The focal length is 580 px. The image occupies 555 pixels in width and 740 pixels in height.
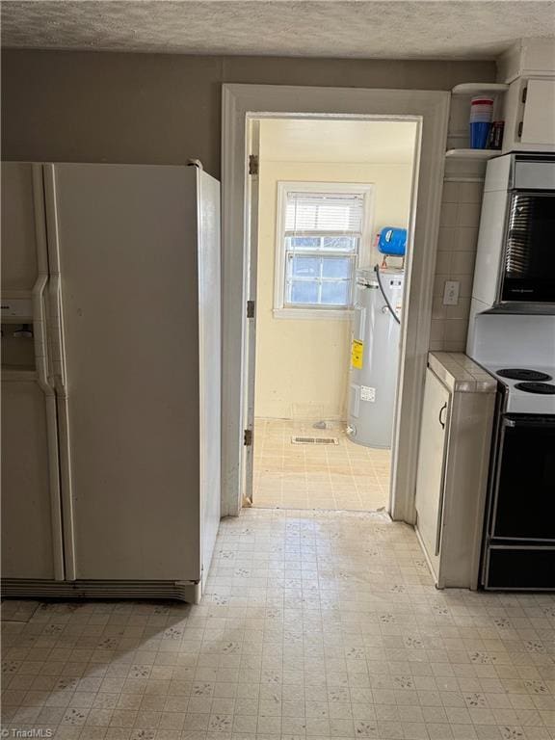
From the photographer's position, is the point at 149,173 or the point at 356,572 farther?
the point at 356,572

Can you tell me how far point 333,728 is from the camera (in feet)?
5.74

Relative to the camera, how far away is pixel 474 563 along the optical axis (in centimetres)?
242

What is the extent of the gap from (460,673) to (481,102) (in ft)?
7.35

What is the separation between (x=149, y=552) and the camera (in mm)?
2244

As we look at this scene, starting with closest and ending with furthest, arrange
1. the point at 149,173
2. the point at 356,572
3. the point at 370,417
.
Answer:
1. the point at 149,173
2. the point at 356,572
3. the point at 370,417

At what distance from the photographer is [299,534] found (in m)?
2.88

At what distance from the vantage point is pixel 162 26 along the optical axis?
2.16 metres

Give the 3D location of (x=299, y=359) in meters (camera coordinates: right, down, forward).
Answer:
(0.18, -0.08, 4.81)

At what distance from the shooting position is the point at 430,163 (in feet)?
8.60

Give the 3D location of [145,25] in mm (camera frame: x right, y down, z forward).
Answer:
(-491, -1286, 2158)

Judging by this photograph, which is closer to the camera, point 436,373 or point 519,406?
point 519,406

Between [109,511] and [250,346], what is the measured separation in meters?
1.13

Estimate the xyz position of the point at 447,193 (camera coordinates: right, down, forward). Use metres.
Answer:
(0.78, -0.81, 2.65)

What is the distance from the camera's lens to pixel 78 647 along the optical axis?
2062mm

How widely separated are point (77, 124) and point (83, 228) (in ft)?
2.89

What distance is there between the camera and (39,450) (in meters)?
2.15

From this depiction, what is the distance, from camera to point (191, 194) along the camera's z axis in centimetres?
198

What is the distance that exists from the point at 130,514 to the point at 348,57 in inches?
83.7

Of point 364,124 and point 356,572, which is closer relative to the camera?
point 356,572

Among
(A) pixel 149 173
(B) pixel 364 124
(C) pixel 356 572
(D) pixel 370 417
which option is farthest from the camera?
(D) pixel 370 417

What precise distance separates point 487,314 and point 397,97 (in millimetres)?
1048

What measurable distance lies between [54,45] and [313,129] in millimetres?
1404
